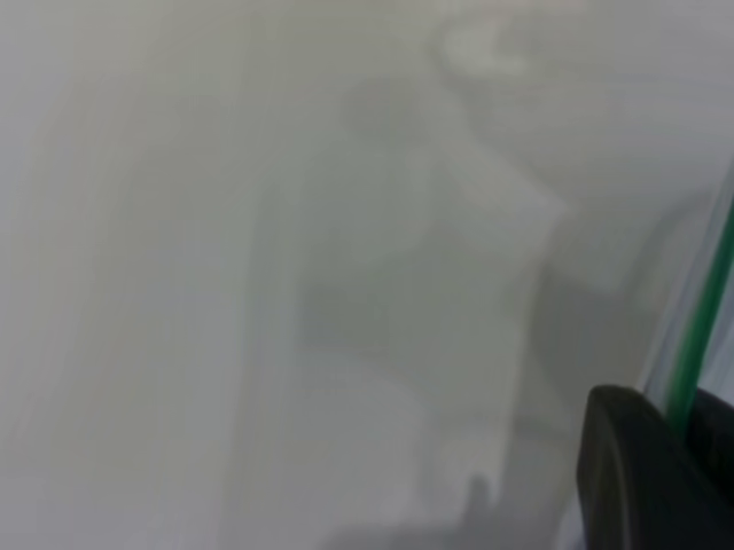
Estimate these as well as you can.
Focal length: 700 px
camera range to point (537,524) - 0.236 m
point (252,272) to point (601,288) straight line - 0.133 m
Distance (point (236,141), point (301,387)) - 0.112 m
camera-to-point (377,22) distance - 0.309 m
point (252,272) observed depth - 0.278 m
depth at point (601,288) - 0.259 m
